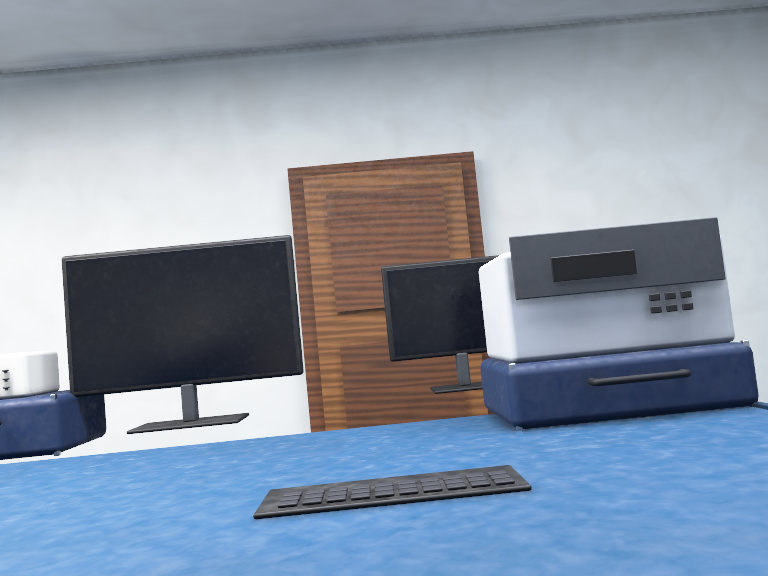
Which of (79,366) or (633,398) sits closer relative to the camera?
(633,398)

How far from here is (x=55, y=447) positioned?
213.8 cm

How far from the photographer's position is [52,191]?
4254 millimetres

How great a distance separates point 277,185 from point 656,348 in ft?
9.938

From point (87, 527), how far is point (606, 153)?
13.196 feet

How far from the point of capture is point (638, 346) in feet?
5.871

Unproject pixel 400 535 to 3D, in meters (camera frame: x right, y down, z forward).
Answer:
(0.025, 0.375, 0.956)

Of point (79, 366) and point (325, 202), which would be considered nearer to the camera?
point (79, 366)

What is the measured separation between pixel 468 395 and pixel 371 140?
6.002 ft

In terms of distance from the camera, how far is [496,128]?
433.4cm

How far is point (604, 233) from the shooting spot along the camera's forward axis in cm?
178.5

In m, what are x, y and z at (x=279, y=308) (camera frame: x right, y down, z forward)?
(-0.383, 0.075, 2.310)

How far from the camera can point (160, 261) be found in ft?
7.595

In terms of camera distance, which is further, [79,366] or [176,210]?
[176,210]

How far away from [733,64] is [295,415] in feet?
12.675

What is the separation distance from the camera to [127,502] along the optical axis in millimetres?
1347

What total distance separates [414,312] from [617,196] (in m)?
2.359

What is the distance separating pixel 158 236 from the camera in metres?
4.245

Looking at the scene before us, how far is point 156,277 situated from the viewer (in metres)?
2.311

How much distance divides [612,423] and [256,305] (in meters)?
1.277

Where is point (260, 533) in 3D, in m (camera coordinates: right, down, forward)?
(-0.203, 0.403, 1.035)

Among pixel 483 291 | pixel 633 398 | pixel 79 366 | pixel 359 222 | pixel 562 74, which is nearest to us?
pixel 633 398

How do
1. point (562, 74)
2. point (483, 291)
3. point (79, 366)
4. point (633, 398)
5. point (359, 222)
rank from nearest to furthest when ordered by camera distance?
point (633, 398) < point (483, 291) < point (79, 366) < point (359, 222) < point (562, 74)
